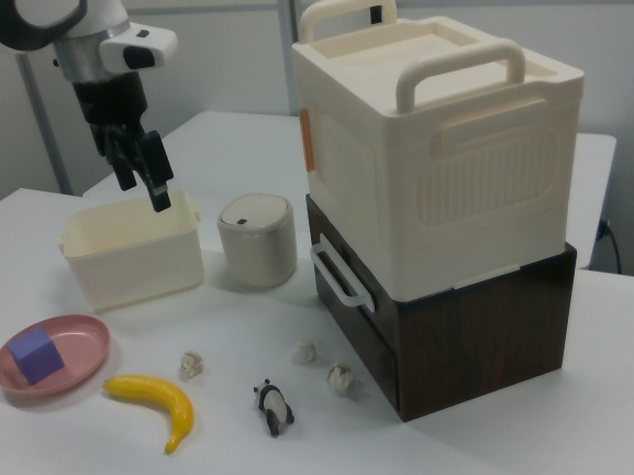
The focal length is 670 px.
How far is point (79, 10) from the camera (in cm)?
66.0
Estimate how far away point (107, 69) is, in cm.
71.9
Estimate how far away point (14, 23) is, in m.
0.611
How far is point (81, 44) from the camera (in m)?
0.699
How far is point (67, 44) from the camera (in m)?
0.702
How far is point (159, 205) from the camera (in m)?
0.804
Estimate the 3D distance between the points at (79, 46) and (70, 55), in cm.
1.6
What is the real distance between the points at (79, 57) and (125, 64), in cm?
4.8
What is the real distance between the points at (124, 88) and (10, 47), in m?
0.139
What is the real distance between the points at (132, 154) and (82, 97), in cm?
8.4
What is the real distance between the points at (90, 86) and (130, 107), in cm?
5.2
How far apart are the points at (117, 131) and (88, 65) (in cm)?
9.4
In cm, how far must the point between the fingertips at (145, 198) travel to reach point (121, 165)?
5.6
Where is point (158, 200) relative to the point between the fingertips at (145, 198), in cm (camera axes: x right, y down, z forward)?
2.6, 0.8, -5.1
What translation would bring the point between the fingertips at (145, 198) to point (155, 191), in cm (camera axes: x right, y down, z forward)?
2.4, -0.2, -5.7
